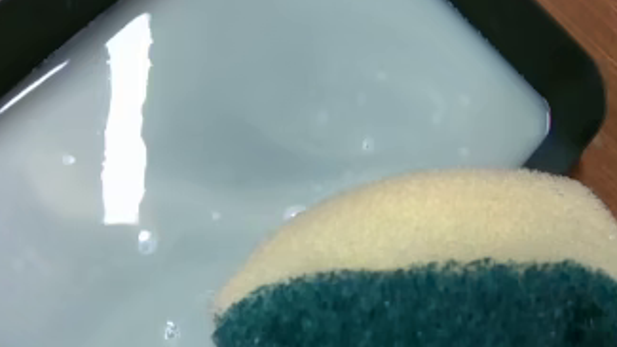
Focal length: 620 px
| camera depth of the spot at pixel (317, 103) | 27.4 centimetres |
| the spot at pixel (333, 54) depth (from camera) | 27.9 centimetres |
| farther one between the spot at pixel (414, 283) and the spot at pixel (545, 29) | The spot at pixel (545, 29) |
| farther of the spot at pixel (54, 315) and the spot at pixel (598, 38) | The spot at pixel (598, 38) |
| sensor-to-spot at pixel (145, 342) distance | 25.0 centimetres |
| distance the spot at pixel (414, 283) to the spot at pixel (145, 342) | 21.2 centimetres |
